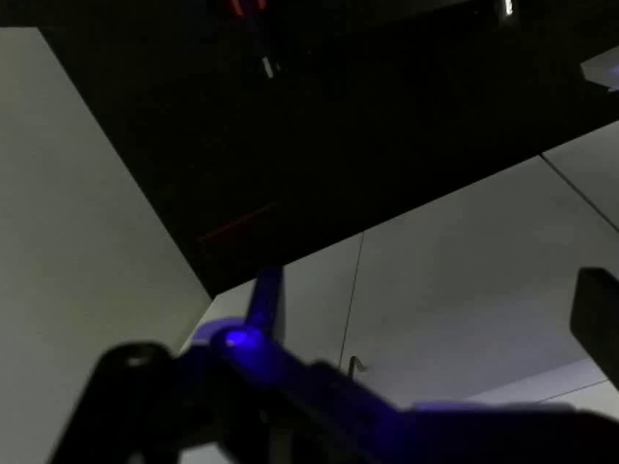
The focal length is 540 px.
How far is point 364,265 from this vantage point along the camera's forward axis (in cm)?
106.6

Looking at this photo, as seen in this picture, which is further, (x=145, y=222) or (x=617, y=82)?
(x=145, y=222)

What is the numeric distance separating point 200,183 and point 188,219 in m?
0.11

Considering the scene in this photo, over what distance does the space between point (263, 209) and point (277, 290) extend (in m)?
1.27

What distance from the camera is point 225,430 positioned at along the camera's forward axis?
117 mm

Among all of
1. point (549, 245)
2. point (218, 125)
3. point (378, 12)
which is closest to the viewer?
point (378, 12)

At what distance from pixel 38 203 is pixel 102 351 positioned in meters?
0.31

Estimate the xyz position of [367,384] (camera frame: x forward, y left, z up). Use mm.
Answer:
(698, -76, -199)

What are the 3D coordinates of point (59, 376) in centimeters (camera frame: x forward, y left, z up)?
(89.3, 40.8, -23.7)

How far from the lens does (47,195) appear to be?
3.516 feet

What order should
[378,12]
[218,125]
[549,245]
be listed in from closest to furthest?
[378,12] → [549,245] → [218,125]

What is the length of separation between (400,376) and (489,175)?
650mm

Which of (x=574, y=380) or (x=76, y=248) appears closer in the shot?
(x=574, y=380)

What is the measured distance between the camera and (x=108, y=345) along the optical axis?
103.7cm

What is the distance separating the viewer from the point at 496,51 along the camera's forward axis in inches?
46.45

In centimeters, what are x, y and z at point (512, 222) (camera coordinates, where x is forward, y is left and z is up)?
(91.2, -34.9, 1.6)

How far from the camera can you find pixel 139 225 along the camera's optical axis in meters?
1.35

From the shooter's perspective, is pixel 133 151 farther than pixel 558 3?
Yes

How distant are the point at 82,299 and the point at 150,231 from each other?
0.37m

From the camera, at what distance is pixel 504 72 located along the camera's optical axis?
1.19m

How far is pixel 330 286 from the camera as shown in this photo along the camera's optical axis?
1.05 metres

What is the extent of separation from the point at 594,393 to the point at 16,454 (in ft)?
2.44

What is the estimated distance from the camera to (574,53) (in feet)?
3.81
